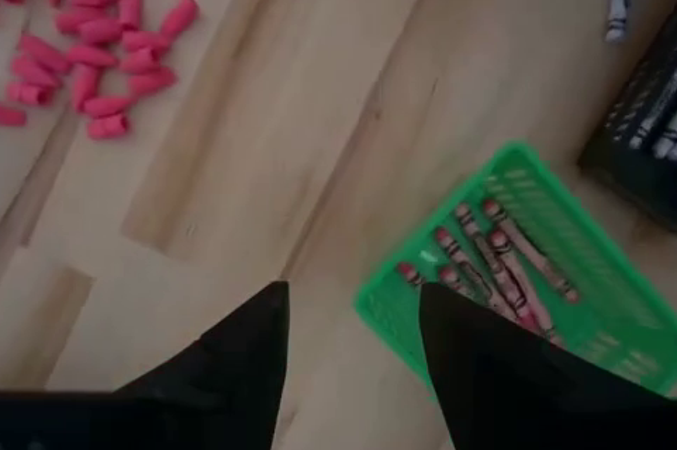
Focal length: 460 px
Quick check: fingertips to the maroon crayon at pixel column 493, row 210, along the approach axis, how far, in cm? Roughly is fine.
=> roughly 16 centimetres
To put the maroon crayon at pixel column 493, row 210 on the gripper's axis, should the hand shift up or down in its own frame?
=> down
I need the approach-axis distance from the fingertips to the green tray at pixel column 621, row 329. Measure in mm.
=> roughly 132 millimetres
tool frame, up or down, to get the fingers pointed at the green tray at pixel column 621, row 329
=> down
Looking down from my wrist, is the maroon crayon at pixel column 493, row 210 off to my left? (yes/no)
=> no
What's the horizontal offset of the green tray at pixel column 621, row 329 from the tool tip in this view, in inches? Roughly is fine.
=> right: 7 inches
